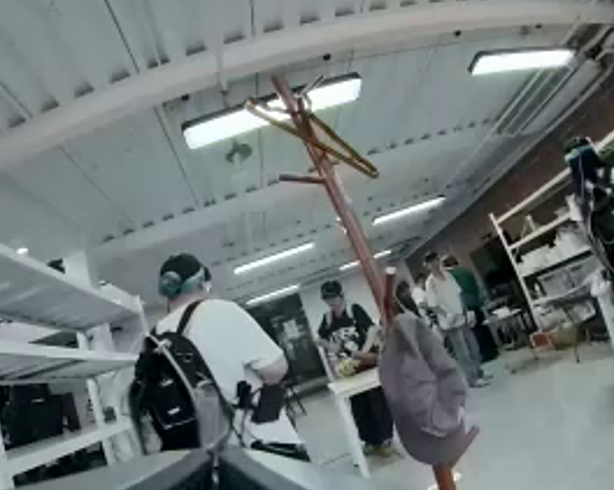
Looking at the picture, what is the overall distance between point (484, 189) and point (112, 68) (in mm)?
5910

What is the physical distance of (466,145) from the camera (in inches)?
180.39

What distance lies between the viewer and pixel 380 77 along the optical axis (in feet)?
9.94

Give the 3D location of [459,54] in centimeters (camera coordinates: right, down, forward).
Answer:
(143.7, -173.0, 306.7)

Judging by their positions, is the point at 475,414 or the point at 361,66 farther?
the point at 475,414

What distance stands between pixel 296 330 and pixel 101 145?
4.29m

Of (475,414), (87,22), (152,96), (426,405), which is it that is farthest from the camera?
(475,414)

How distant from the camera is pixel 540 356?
433.7cm

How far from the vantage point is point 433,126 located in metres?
4.25

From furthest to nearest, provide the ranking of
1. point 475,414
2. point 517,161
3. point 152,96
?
point 517,161 > point 475,414 > point 152,96

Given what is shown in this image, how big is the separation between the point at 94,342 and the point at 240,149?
2.23 m

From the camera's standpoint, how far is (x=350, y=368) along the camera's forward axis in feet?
9.60

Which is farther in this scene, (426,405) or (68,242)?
(68,242)

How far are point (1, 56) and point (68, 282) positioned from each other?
1.34 metres

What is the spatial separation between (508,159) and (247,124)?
185.98 inches

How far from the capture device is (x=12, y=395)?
6.039ft

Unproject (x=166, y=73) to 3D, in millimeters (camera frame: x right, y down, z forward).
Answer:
(-814, -1081, 1950)

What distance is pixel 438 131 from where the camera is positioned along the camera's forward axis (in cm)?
440.0

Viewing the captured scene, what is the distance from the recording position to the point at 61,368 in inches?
67.00

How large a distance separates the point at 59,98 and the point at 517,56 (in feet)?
11.20

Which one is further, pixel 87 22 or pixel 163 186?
pixel 163 186

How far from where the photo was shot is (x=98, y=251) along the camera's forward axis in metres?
3.64

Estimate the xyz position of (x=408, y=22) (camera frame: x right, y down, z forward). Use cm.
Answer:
(74.0, -151.7, 227.3)
